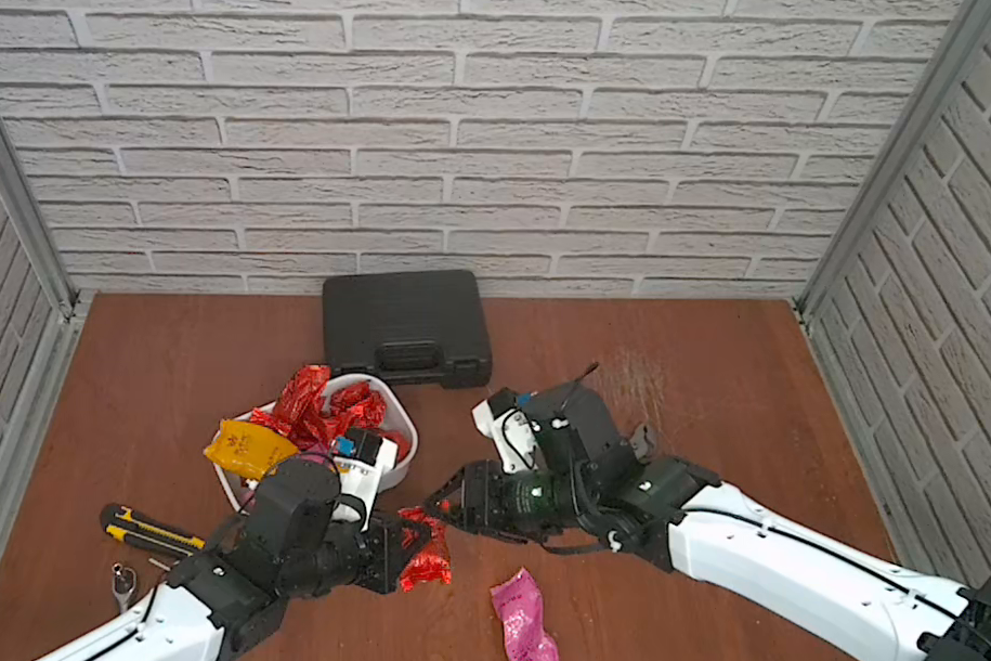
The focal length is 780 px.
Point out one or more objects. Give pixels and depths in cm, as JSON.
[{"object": "black plastic tool case", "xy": [386, 326], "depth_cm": 117.7}]
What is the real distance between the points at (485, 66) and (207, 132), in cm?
37.5
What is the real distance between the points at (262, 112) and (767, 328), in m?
0.815
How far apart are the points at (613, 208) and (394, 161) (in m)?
0.332
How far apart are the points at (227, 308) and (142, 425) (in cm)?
24.1
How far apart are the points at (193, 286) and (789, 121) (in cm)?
89.8
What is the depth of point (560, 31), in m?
0.943
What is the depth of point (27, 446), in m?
1.087
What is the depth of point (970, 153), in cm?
93.4
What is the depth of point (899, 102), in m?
1.011
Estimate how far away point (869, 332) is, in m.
1.131
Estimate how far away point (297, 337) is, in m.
1.179
